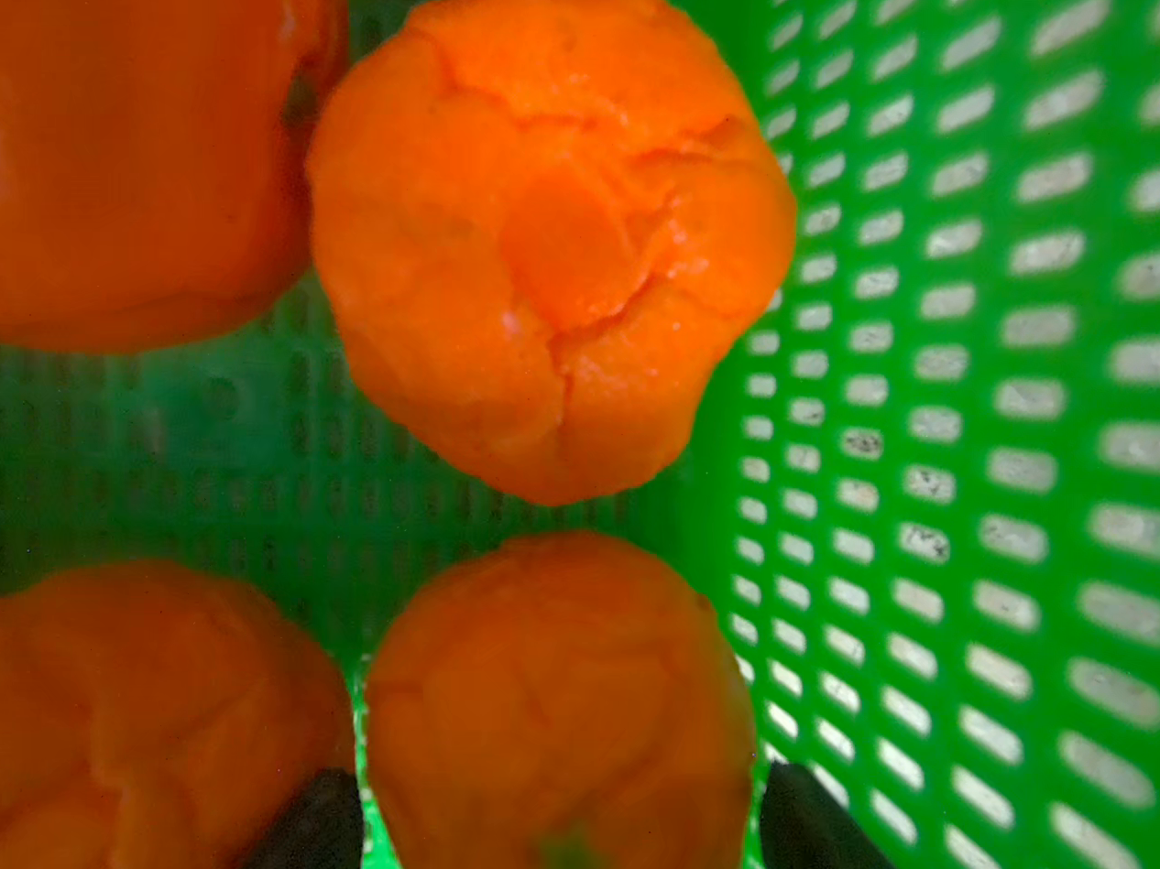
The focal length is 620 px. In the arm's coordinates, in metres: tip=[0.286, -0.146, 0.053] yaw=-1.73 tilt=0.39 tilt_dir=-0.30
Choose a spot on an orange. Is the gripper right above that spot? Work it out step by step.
Orange: at (562, 756)
Where the gripper would land: (561, 782)
Offset right in the image ≈ 0.000 m
Offset up in the image ≈ 0.009 m
Image right, in the arm's axes = (cos(yaw), sin(yaw)) = (cos(-1.73), sin(-1.73)) = (-0.159, -0.987)
Image up, in the arm's axes = (-sin(yaw), cos(yaw)) = (0.987, -0.159)
Move = offset right × image right + offset up × image up = 0.000 × (-0.159, -0.987) + 0.009 × (0.987, -0.159) = (0.009, -0.001) m
New position = tip + move = (0.286, -0.146) + (0.009, -0.001) = (0.295, -0.147) m
Length of the move = √(0.009² + (-0.001)²) = 0.009 m
Lined up (within 0.02 m)? 0.009 < 0.02, so yes
